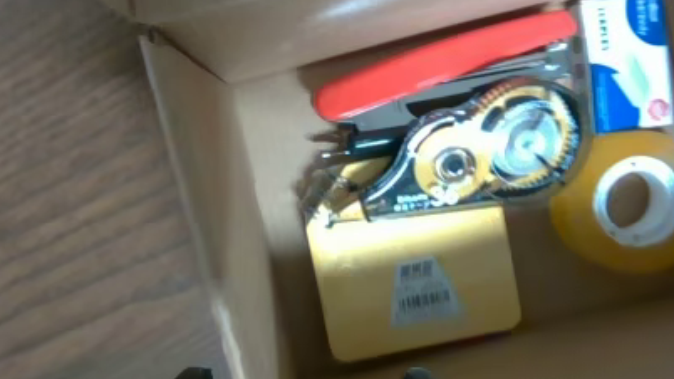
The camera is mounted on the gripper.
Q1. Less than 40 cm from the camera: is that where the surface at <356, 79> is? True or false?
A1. true

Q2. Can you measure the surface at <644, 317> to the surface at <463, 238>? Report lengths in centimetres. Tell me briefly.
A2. Around 8.1 cm, point to point.

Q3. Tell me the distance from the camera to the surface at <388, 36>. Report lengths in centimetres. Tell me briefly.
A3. Roughly 21.1 cm from the viewpoint.

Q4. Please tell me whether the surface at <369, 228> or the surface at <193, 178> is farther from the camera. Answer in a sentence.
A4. The surface at <369, 228> is the farther one.

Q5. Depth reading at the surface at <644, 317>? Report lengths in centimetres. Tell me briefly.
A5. 22.8 cm or so.

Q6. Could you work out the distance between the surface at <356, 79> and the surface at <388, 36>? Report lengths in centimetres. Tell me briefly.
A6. 2.0 cm or so.

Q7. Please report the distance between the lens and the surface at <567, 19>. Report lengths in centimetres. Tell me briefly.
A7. Roughly 21.6 cm from the viewpoint.

